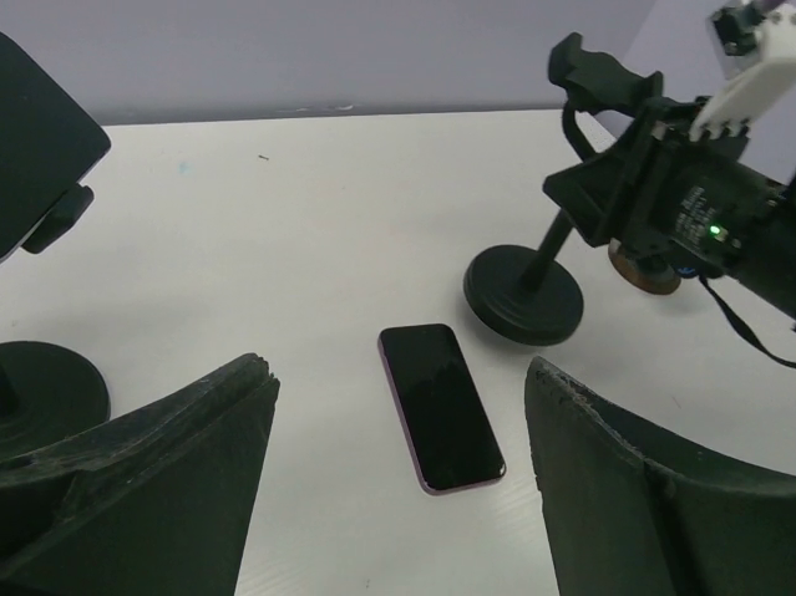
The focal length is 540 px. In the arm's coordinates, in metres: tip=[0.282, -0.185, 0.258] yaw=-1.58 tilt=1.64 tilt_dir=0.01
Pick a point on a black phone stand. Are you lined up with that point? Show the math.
Black phone stand: at (11, 397)
Where the gripper would land, going straight down: below the picture
Gap right in the picture ≈ -0.193 m
Gap up in the picture ≈ 0.088 m
Picture right, in the arm's axes = (cos(yaw), sin(yaw)) = (cos(-1.58), sin(-1.58)) = (-0.009, -1.000)
Picture up, in the arm's axes = (-sin(yaw), cos(yaw)) = (1.000, -0.009)
Move = gap right × picture right + gap up × picture up = -0.193 × (-0.009, -1.000) + 0.088 × (1.000, -0.009) = (0.090, 0.192) m
New position = tip + move = (0.282, -0.185) + (0.090, 0.192) = (0.372, 0.007) m
Length of the move = √(0.090² + 0.192²) = 0.212 m
Lined up (within 0.02 m)? 0.212 ≥ 0.02, so no
